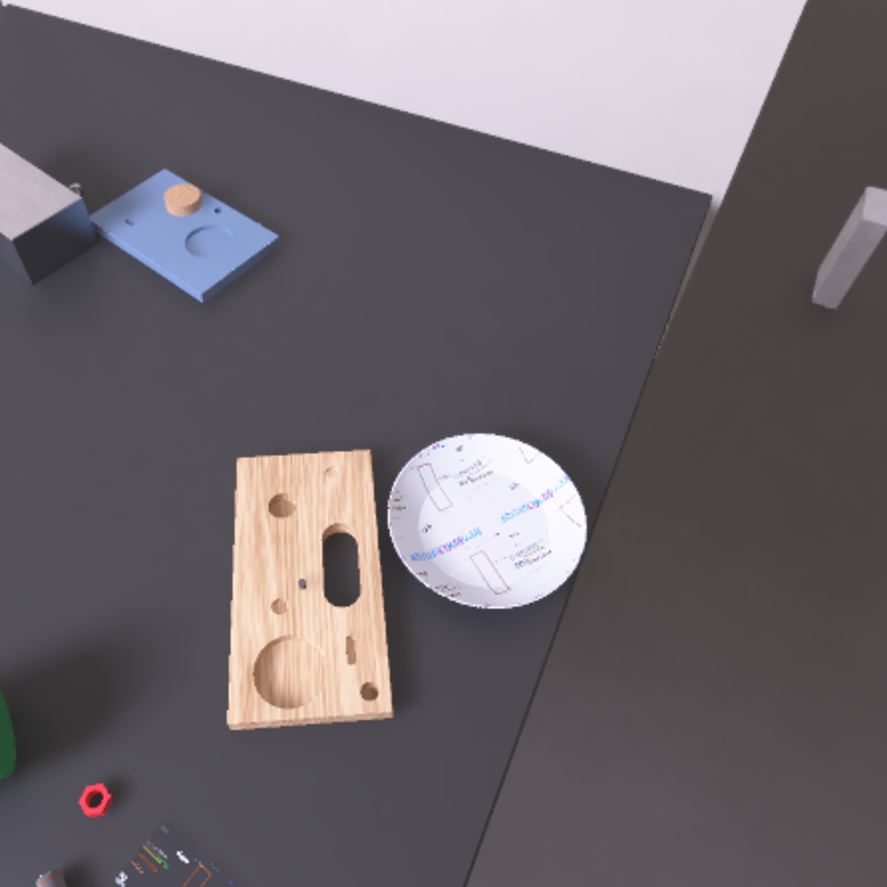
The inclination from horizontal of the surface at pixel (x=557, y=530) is 33 degrees.
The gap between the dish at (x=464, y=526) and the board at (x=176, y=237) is 27 cm.
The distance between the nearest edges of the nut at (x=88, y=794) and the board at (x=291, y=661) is 8 cm.
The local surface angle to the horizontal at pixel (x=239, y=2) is 90 degrees.
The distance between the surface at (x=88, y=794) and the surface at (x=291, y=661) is 15 cm.
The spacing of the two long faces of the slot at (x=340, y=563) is 3 cm.
